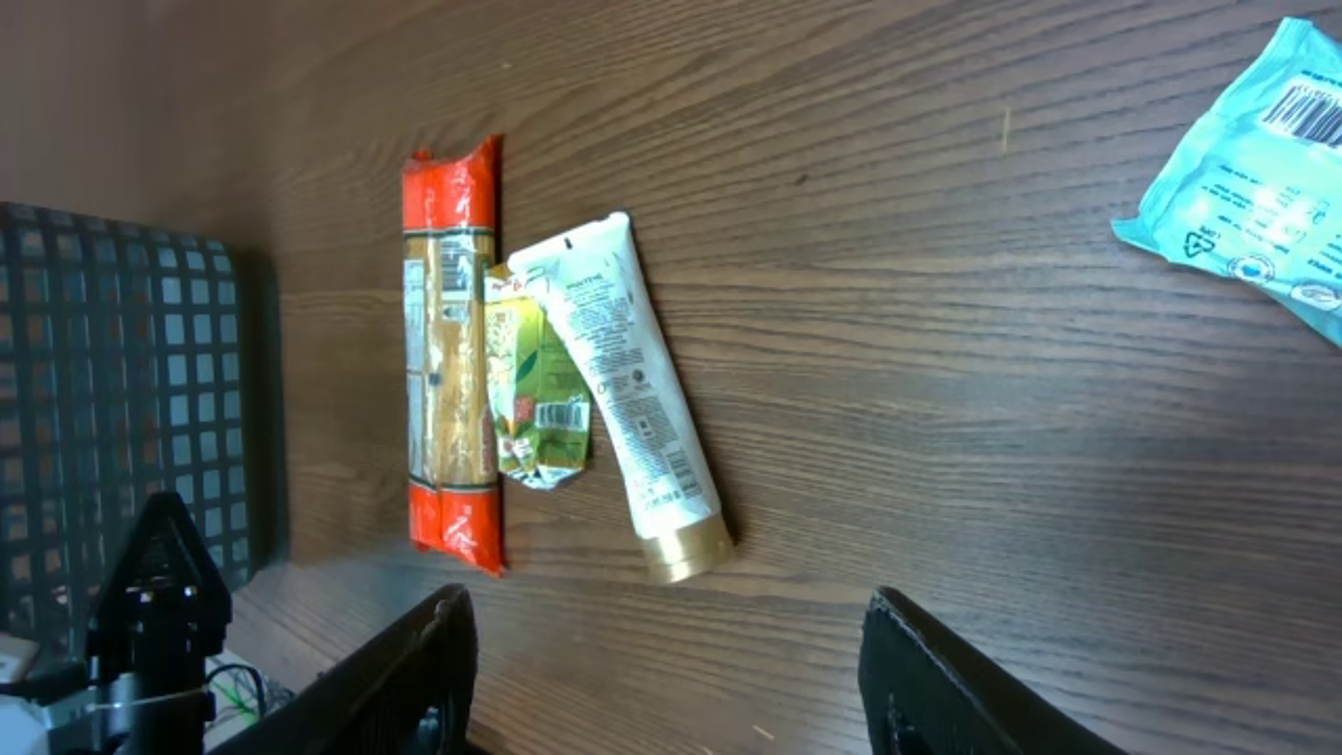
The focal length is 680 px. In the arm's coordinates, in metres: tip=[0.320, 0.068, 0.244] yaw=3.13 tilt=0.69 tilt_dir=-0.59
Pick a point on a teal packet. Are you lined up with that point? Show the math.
Teal packet: at (1254, 173)
Where the gripper would land if lowered vertically: (989, 419)
Gap right in the image ≈ 0.082 m
Gap up in the image ≈ 0.093 m
Image right, in the arm's axes = (cos(yaw), sin(yaw)) = (cos(3.13), sin(3.13)) = (-1.000, 0.012)
Image up, in the arm's axes = (-sin(yaw), cos(yaw)) = (-0.012, -1.000)
Move = gap right * image right + gap up * image up = 0.082 * (-1.000, 0.012) + 0.093 * (-0.012, -1.000) = (-0.083, -0.092) m
Target = tip + move = (0.320, 0.068) + (-0.083, -0.092) = (0.237, -0.024) m
Length of the move = sqrt((-0.083)^2 + (-0.092)^2) = 0.124 m
Lined up (within 0.02 m)? 0.124 >= 0.02, so no
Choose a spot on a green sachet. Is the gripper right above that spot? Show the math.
Green sachet: at (533, 389)
Where the gripper would land if lowered vertically: (989, 419)
Gap right in the image ≈ -0.251 m
Gap up in the image ≈ 0.002 m
Image right, in the arm's axes = (cos(yaw), sin(yaw)) = (cos(3.13), sin(3.13)) = (-1.000, 0.012)
Image up, in the arm's axes = (-sin(yaw), cos(yaw)) = (-0.012, -1.000)
Move = gap right * image right + gap up * image up = -0.251 * (-1.000, 0.012) + 0.002 * (-0.012, -1.000) = (0.251, -0.005) m
Target = tip + move = (0.320, 0.068) + (0.251, -0.005) = (0.571, 0.063) m
Length of the move = sqrt(0.251^2 + (-0.005)^2) = 0.251 m
Lined up (within 0.02 m)? 0.251 >= 0.02, so no
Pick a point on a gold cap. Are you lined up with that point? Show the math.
Gold cap: at (688, 552)
Where the gripper would land if lowered vertically: (989, 419)
Gap right in the image ≈ -0.133 m
Gap up in the image ≈ -0.075 m
Image right, in the arm's axes = (cos(yaw), sin(yaw)) = (cos(3.13), sin(3.13)) = (-1.000, 0.012)
Image up, in the arm's axes = (-sin(yaw), cos(yaw)) = (-0.012, -1.000)
Move = gap right * image right + gap up * image up = -0.133 * (-1.000, 0.012) + (-0.075) * (-0.012, -1.000) = (0.134, 0.073) m
Target = tip + move = (0.320, 0.068) + (0.134, 0.073) = (0.454, 0.141) m
Length of the move = sqrt(0.134^2 + 0.073^2) = 0.153 m
Lined up (within 0.02 m)? 0.153 >= 0.02, so no
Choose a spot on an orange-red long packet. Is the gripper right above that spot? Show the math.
Orange-red long packet: at (449, 344)
Where the gripper would land if lowered vertically: (989, 419)
Gap right in the image ≈ -0.344 m
Gap up in the image ≈ 0.027 m
Image right, in the arm's axes = (cos(yaw), sin(yaw)) = (cos(3.13), sin(3.13)) = (-1.000, 0.012)
Image up, in the arm's axes = (-sin(yaw), cos(yaw)) = (-0.012, -1.000)
Move = gap right * image right + gap up * image up = -0.344 * (-1.000, 0.012) + 0.027 * (-0.012, -1.000) = (0.344, -0.031) m
Target = tip + move = (0.320, 0.068) + (0.344, -0.031) = (0.664, 0.037) m
Length of the move = sqrt(0.344^2 + (-0.031)^2) = 0.345 m
Lined up (within 0.02 m)? 0.345 >= 0.02, so no
